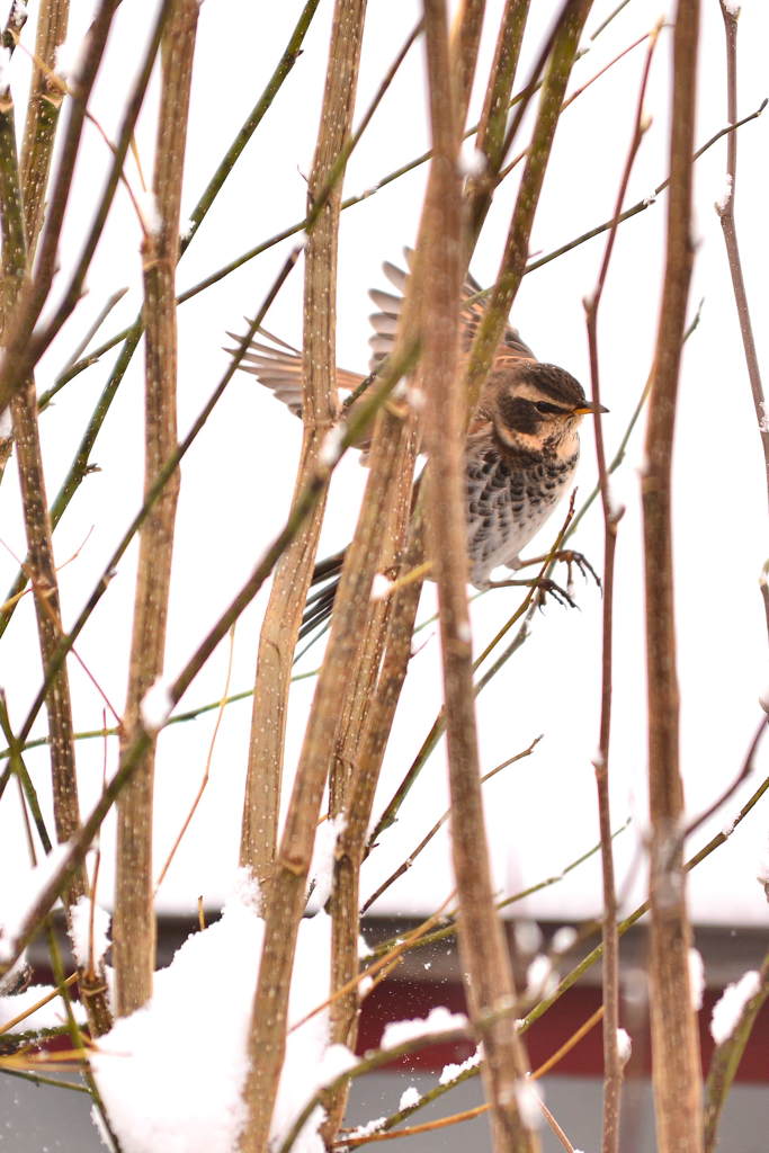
Q: Find the distance between the bird located at [495, 436] and the camera.
(a) 795 mm (b) 369 mm (c) 79 mm (d) 171 mm
A: (a)
